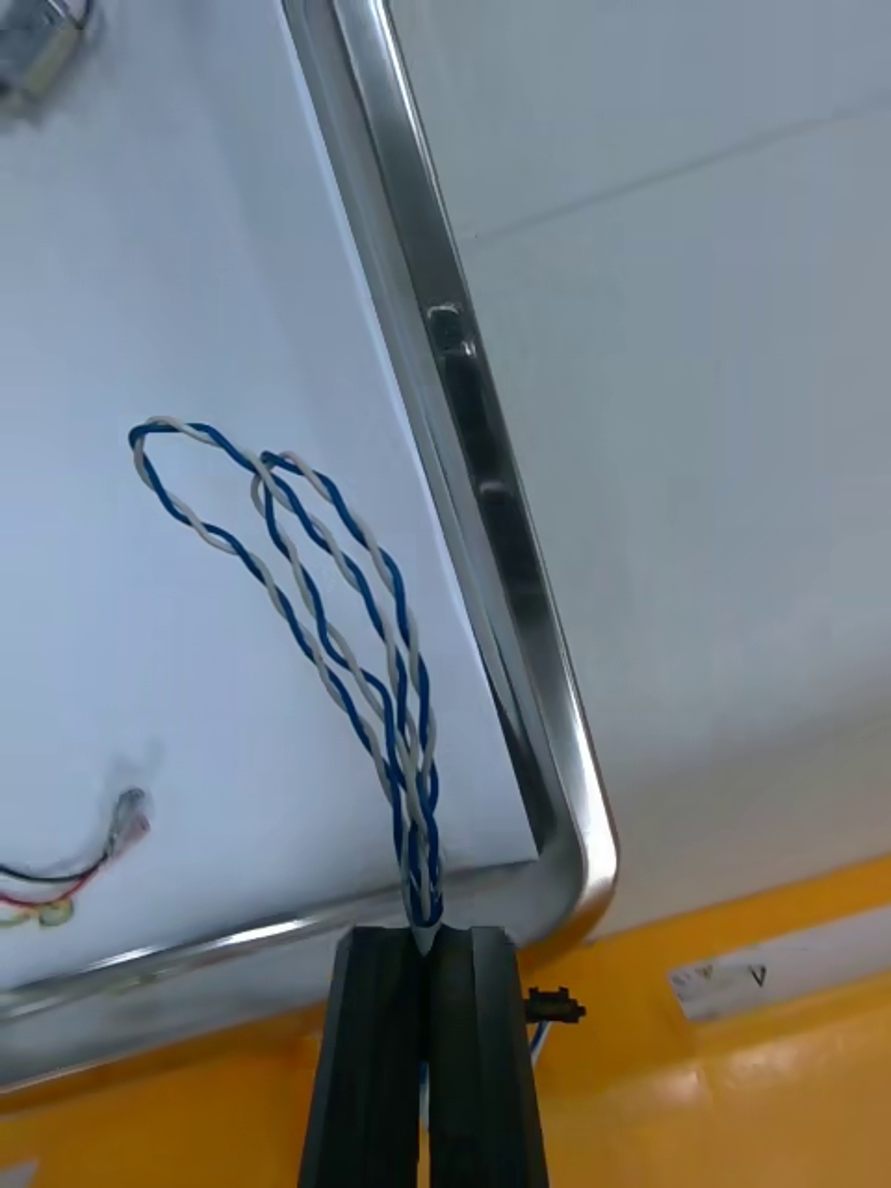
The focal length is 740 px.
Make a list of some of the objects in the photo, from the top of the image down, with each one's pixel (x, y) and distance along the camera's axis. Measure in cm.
white paper sheet: [175, 240], 18.9 cm
small motor with wires: [47, 895], 24.2 cm
metal tray: [129, 1003], 23.7 cm

